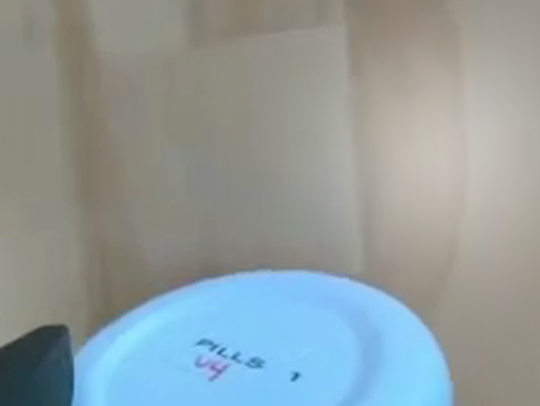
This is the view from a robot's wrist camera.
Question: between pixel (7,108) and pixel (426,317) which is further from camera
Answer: pixel (426,317)

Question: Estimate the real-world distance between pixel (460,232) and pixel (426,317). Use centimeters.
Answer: 2.3cm

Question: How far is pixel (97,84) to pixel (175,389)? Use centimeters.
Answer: 6.2cm

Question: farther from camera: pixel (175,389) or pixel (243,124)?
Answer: pixel (243,124)

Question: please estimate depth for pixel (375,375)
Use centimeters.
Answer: 10.4cm

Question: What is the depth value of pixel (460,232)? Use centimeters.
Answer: 16.3cm

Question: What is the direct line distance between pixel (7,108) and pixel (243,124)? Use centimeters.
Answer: 4.5cm

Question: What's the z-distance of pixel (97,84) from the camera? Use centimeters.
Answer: 13.9cm

